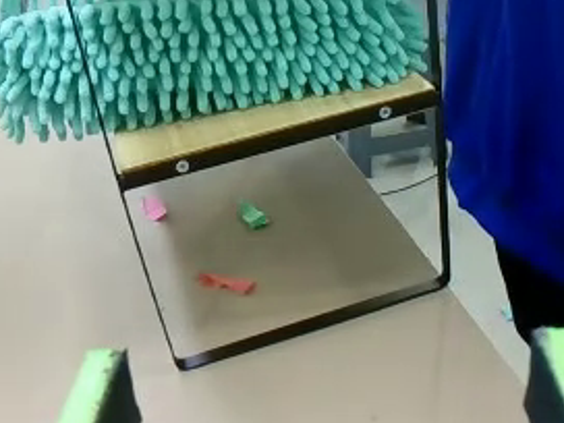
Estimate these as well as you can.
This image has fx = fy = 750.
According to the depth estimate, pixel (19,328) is 57.4 cm from the camera.
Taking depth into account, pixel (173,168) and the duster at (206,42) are 8.5 cm apart.
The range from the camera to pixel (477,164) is 76.3 cm.
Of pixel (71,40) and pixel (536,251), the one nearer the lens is pixel (71,40).
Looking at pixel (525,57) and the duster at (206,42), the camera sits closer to the duster at (206,42).
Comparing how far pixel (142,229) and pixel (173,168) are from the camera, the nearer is pixel (173,168).
